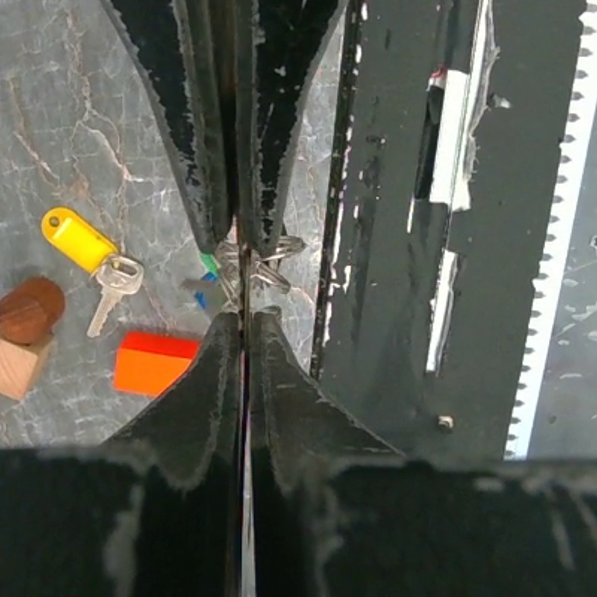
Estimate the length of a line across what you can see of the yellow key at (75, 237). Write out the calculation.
Physical span ≈ 3.9 cm
Opposite edges: (47, 215), (103, 260)
Span in pixels = √((103 − 47)² + (260 − 215)²) = 72 px
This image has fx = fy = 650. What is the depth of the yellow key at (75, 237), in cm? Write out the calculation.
Depth = focal length × physical span ÷ span in pixels = 650 × 3.9 ÷ 72 = 35.2 cm
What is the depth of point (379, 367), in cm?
36.9
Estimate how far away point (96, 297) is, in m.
0.37
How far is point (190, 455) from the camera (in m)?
0.07
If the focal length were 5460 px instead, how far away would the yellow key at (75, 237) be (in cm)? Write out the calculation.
Depth = focal length × physical span ÷ span in pixels = 5460 × 3.9 ÷ 72 = 295.8 cm
